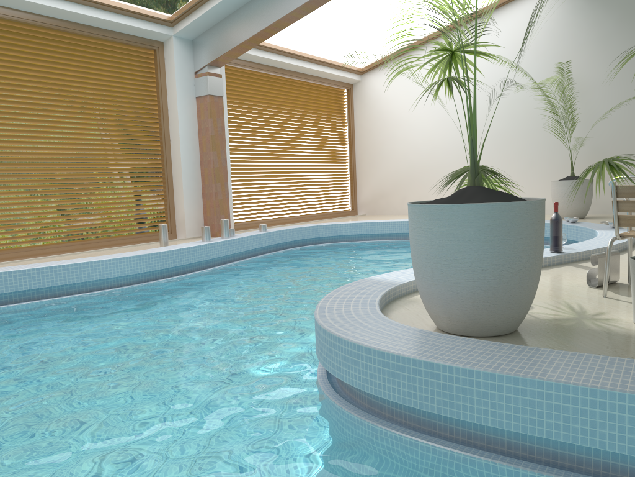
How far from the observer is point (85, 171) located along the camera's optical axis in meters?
7.67

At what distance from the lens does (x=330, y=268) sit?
21.8 feet

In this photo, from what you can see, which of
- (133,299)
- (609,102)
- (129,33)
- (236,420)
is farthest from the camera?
(609,102)

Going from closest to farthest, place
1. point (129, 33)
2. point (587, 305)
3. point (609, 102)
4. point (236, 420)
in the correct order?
point (236, 420) → point (587, 305) → point (129, 33) → point (609, 102)

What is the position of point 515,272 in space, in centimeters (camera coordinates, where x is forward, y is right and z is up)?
(248, 89, -15)

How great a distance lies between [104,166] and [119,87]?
1.18 m

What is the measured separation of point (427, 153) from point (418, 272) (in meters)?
9.43

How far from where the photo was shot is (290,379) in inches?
115

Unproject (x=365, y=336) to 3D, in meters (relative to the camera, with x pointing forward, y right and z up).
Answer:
(2.44, 0.21, -0.43)

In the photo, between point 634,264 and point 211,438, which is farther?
point 634,264

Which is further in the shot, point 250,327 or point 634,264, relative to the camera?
point 250,327

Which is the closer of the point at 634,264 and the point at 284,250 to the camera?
the point at 634,264

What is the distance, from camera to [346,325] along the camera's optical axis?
8.69ft

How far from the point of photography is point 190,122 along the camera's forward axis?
28.0 ft

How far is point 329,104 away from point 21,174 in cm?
715

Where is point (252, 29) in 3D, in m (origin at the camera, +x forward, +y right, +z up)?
(7.78, -0.93, 2.95)

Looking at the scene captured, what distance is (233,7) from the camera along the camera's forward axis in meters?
7.82

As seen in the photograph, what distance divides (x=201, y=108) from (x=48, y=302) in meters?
4.27

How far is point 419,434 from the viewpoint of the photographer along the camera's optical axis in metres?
2.19

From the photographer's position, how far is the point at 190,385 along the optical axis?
2882mm

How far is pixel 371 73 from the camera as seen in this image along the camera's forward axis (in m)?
12.3

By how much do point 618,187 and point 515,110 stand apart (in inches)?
308

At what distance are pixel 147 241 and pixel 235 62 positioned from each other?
11.7ft
